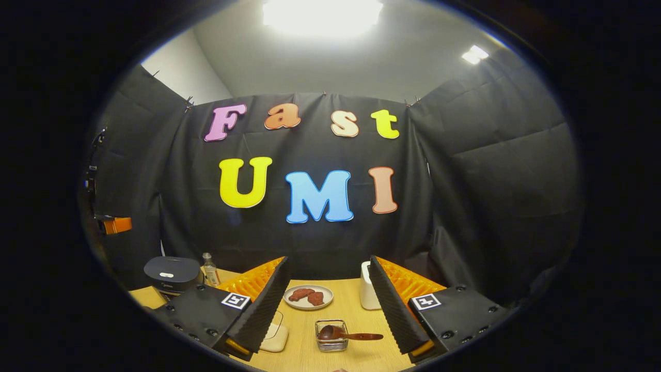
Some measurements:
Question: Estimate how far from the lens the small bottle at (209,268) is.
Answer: 492 millimeters.

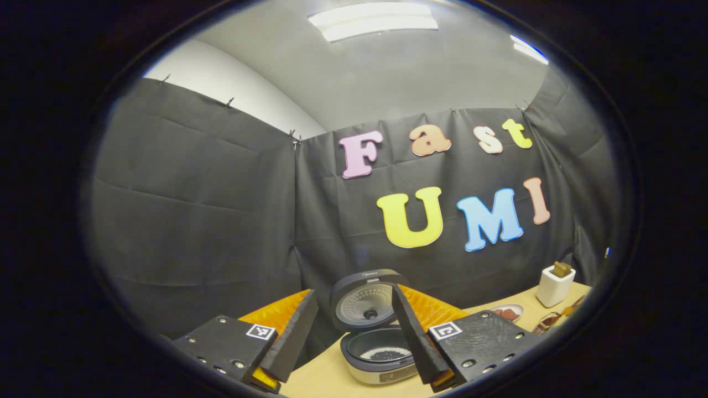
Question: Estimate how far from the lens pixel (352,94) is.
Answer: 2284 millimeters.

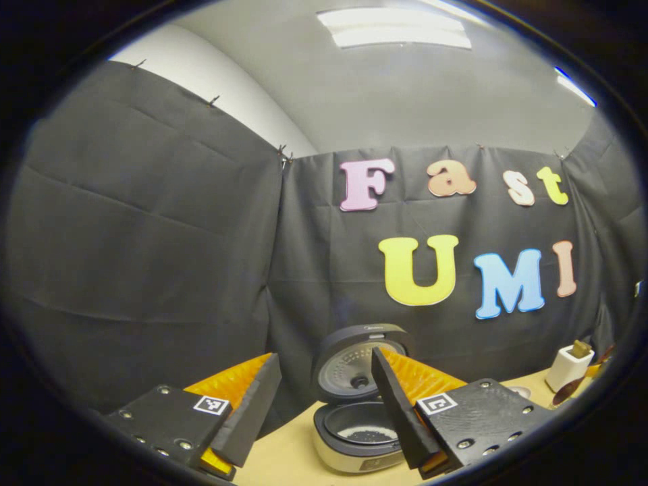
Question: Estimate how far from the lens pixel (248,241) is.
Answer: 1022 millimeters.

